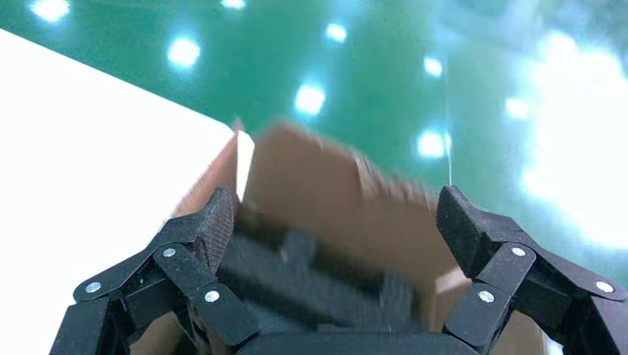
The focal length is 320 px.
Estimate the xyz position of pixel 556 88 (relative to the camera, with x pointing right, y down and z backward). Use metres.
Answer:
(0.606, -0.234, -0.806)

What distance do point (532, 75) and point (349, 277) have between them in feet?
2.45

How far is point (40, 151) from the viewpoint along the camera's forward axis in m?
0.41

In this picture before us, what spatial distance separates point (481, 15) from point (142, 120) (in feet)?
2.99

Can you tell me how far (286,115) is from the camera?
543 millimetres

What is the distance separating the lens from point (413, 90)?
2.154ft

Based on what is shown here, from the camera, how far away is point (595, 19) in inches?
42.56

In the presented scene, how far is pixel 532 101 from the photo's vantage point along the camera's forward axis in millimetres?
749

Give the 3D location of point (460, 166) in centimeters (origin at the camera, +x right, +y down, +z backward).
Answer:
(26.3, -2.7, -58.9)

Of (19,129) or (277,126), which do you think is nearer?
(277,126)

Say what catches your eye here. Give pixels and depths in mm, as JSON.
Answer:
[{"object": "carton", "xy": [326, 178], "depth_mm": 333}]

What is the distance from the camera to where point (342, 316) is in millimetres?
370

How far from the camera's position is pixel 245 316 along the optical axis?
74 millimetres

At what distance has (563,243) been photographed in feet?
1.84

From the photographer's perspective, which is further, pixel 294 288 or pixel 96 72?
pixel 96 72

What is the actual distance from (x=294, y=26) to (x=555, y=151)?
1.998 feet

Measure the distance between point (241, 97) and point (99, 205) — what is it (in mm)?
262

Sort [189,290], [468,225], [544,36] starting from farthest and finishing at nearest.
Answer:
[544,36]
[468,225]
[189,290]
